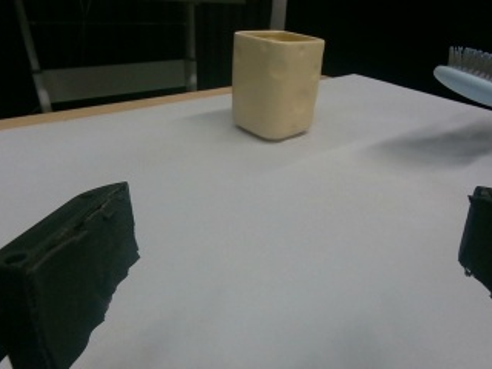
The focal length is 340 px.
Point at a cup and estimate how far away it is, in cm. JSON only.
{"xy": [275, 56], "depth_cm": 34.4}
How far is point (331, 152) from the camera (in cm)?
38.5
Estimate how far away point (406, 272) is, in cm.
22.5
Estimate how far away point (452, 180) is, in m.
0.347
